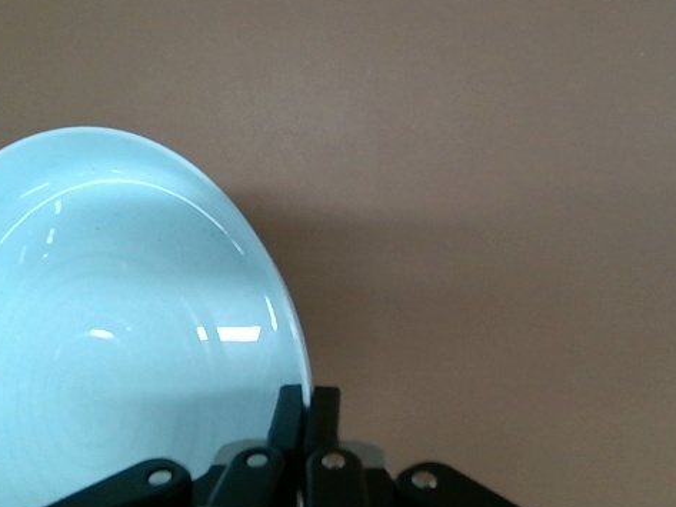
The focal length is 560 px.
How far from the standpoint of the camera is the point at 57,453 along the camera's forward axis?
7.82 inches

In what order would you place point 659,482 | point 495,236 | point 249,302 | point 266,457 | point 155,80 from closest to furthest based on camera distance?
point 266,457
point 249,302
point 155,80
point 495,236
point 659,482

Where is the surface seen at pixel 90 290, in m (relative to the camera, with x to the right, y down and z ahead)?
(-0.086, 0.013, 0.194)

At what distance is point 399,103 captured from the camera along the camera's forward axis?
1.518 feet

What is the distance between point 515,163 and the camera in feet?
1.567

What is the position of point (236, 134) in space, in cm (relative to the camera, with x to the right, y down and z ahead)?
(-8.5, -9.9, 45.9)

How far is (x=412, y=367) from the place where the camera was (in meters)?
0.502

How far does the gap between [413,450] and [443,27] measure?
37.7 cm

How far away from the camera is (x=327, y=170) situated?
0.468 metres

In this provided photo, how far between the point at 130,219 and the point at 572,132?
0.411 meters

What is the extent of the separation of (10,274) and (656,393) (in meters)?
0.546

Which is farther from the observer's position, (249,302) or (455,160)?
(455,160)

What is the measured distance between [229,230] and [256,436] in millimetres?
68

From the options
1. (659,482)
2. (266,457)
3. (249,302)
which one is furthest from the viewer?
(659,482)

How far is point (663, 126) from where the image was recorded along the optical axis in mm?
482

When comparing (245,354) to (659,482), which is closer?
(245,354)

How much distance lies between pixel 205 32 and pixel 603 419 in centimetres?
50.1

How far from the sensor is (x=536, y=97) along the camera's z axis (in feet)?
1.541

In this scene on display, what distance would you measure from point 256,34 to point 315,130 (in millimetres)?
92

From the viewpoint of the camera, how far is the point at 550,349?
20.03 inches

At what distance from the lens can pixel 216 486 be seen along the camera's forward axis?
115 millimetres

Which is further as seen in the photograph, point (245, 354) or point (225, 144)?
point (225, 144)

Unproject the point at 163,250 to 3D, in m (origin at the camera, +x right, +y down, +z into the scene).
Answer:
(-0.059, -0.001, 0.189)
